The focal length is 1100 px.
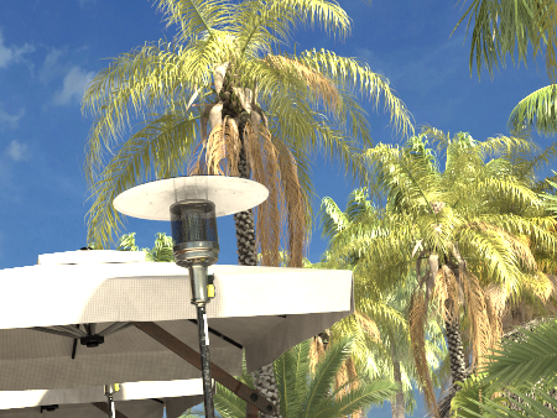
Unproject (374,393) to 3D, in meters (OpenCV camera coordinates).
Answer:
(1.87, 3.62, 21.21)

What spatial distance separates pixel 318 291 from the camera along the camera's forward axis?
5.54 metres

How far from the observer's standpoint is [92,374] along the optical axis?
24.6 ft

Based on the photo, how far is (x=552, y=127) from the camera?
3168 cm

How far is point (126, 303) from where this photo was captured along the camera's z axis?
5.26 metres

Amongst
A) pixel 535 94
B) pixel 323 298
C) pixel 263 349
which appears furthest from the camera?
pixel 535 94

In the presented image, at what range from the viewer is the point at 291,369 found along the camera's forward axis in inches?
834

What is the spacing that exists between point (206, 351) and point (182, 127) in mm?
17483

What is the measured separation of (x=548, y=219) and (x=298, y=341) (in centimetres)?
2341

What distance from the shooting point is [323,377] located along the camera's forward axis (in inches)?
822

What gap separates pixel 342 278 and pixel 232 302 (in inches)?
23.4

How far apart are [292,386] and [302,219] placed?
3.39 meters

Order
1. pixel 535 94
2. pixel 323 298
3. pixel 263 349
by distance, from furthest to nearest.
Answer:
pixel 535 94 → pixel 263 349 → pixel 323 298

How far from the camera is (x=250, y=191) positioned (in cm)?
504

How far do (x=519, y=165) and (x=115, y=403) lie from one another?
24185mm

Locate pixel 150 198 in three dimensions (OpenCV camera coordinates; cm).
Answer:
(-58, -4, 504)

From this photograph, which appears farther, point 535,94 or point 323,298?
point 535,94

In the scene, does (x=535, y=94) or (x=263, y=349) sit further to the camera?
(x=535, y=94)

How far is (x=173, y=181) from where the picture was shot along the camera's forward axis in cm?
480

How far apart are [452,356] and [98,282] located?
17.6 meters

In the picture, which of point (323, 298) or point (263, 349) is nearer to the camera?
point (323, 298)

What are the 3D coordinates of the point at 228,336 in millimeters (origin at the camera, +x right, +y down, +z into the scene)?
(-347, 894, 7635)

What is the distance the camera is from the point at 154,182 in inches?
187
